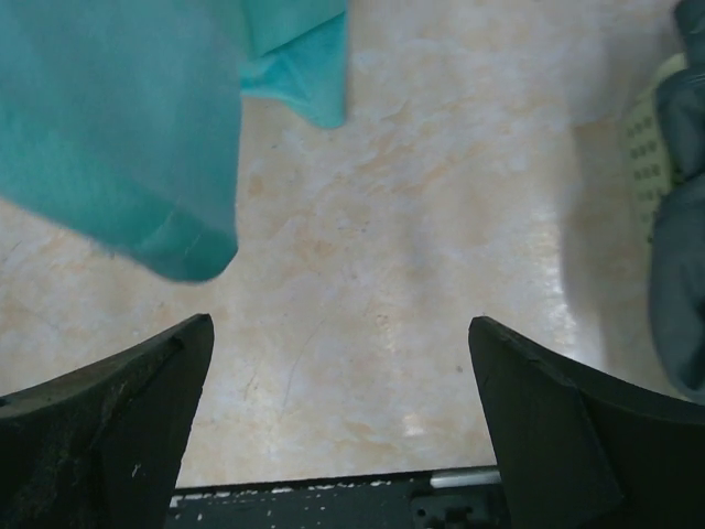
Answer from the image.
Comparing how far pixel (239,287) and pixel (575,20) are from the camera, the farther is pixel (239,287).
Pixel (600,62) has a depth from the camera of 31.7 cm.
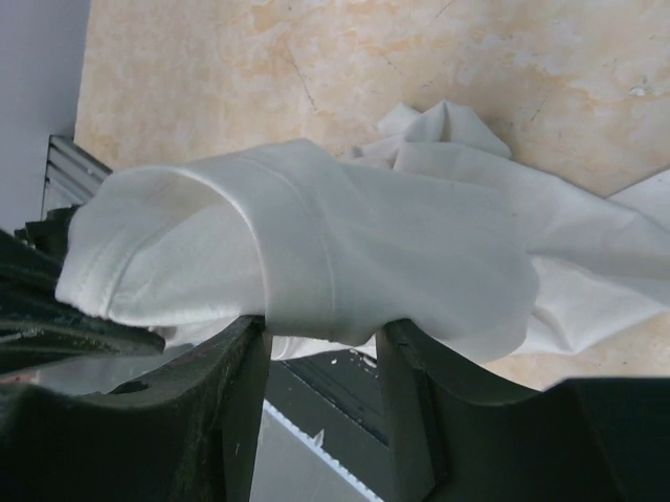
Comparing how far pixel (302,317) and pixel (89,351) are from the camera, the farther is pixel (89,351).
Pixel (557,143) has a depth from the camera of 27.9 cm.
